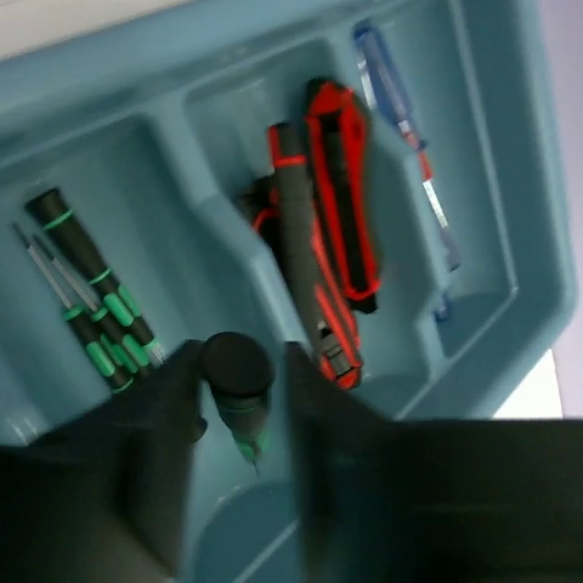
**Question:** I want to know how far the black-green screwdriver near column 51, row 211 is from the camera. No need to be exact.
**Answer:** 23 centimetres

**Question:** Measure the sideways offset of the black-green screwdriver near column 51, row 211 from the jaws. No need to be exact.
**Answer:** left: 9 centimetres

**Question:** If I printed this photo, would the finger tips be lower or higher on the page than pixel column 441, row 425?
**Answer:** higher

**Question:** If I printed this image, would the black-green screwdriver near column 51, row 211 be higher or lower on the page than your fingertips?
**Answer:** higher

